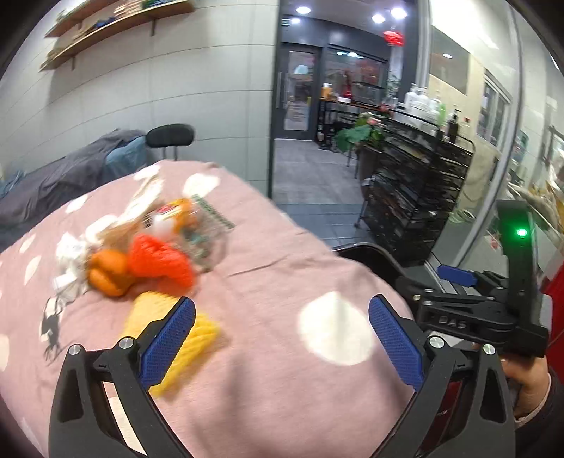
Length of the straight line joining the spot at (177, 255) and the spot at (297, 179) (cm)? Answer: Around 245.8cm
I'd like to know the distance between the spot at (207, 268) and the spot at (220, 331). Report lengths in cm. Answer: Around 9.8cm
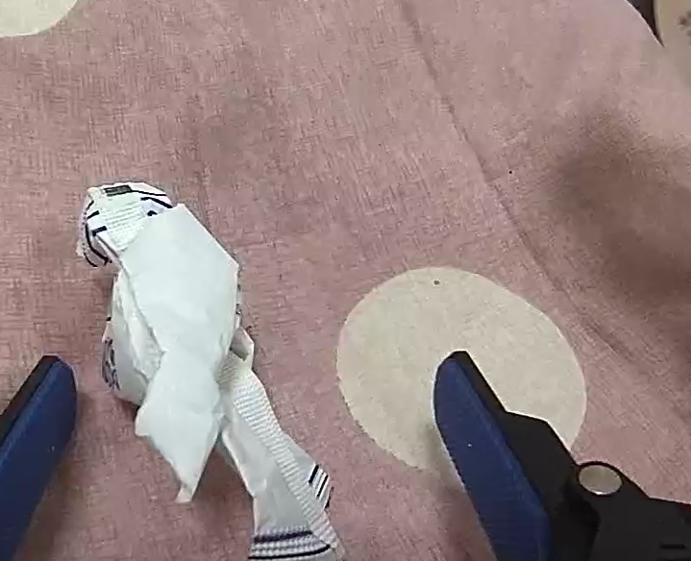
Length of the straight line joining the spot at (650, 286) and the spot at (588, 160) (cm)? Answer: Around 4.9cm
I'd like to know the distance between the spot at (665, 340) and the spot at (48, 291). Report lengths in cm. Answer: Around 17.0cm
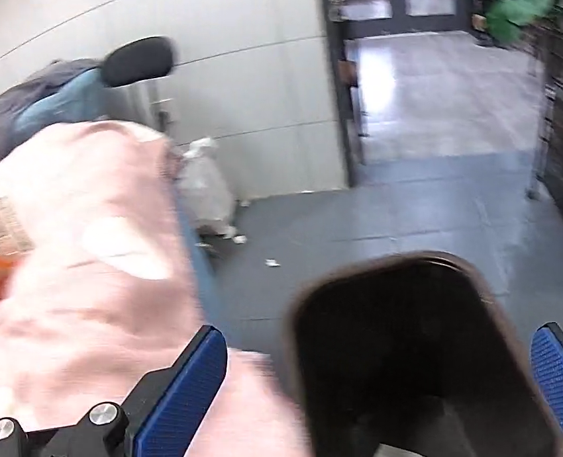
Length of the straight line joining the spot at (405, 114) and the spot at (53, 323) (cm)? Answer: Around 239.0cm
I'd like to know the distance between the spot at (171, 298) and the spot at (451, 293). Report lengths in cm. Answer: Around 30.1cm
